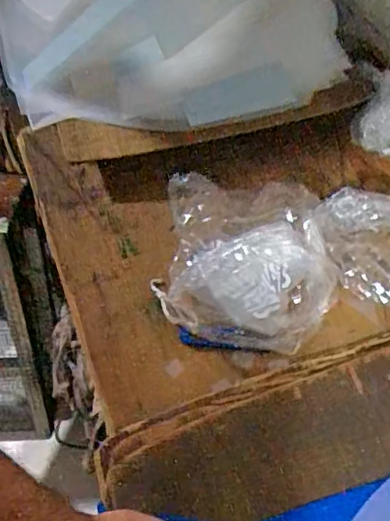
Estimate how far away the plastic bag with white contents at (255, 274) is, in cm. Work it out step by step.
Opposite edges: (149, 284), (337, 284)
Actual size ≈ 22.5 cm
Apparent size = 337 - 149 = 188 px
Focal length ≈ 540 px
Depth = focal length · actual size / apparent size = 540 · 22.5 / 188 = 64.6 cm
